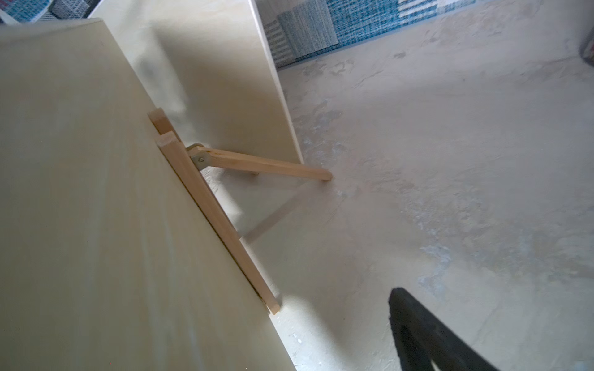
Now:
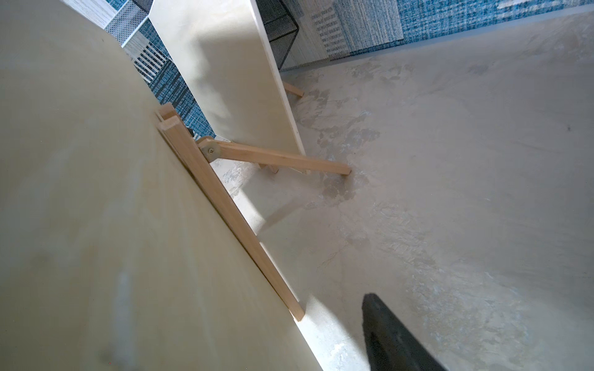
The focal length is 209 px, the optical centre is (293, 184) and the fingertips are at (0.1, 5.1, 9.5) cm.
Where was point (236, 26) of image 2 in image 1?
[228, 24]
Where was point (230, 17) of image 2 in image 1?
[221, 15]
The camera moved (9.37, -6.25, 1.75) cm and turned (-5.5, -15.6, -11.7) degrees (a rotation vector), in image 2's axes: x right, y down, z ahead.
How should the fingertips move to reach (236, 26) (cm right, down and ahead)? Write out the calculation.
Match in image 1: (228, 24)
Lens distortion: small
With the camera's turn undone = (228, 24) rotated by (5.5, 15.6, 11.7) degrees = (321, -10)
Shift in x = 321 - 236 = 85 px
Pixels from centre = 321 - 293 = 28 px
Depth = (focal length * move right - pixels from centre * move ahead) / shift = (209 * 9.37 - 28 * 1.75) / 85 = (1958.33 - 49) / 85 = 1909.33 / 85 = 22.5 cm
Right of the camera ~ -6.2 cm
Down from the camera ~ -15.9 cm
From the fingertips = (right, down, depth) - fingertips = (-6.2, -15.9, 22.5) - (0.1, 5.1, 9.5) = (-6.3, -21.0, 13.0) cm
Between the fingers? no
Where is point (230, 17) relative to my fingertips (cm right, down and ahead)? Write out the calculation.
Match in image 1: (221, 15)
Lens distortion: small
With the camera's turn undone = (221, 15) rotated by (5.5, 15.6, 11.7) degrees = (316, -20)
Shift in x = 316 - 230 = 86 px
Pixels from centre = 316 - 293 = 23 px
Depth = (focal length * move right - pixels from centre * move ahead) / shift = (209 * 9.37 - 23 * 1.75) / 86 = (1958.33 - 40.25) / 86 = 1918.08 / 86 = 22.3 cm
Right of the camera ~ -6.8 cm
Down from the camera ~ -16.6 cm
From the fingertips = (right, down, depth) - fingertips = (-6.8, -16.6, 22.3) - (0.1, 5.1, 9.5) = (-6.9, -21.7, 12.8) cm
Between the fingers? no
